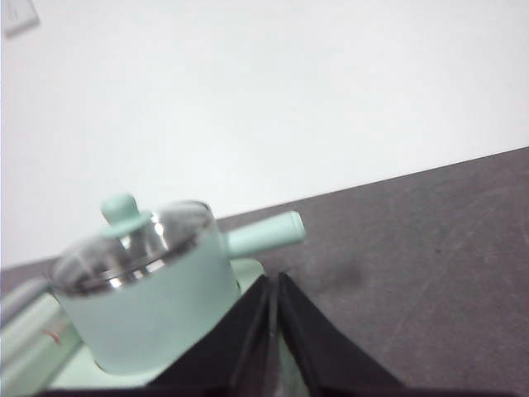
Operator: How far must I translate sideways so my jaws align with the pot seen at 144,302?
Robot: 103 mm left
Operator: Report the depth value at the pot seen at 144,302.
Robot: Approx. 303 mm
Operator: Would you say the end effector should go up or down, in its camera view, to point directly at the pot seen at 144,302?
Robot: Down
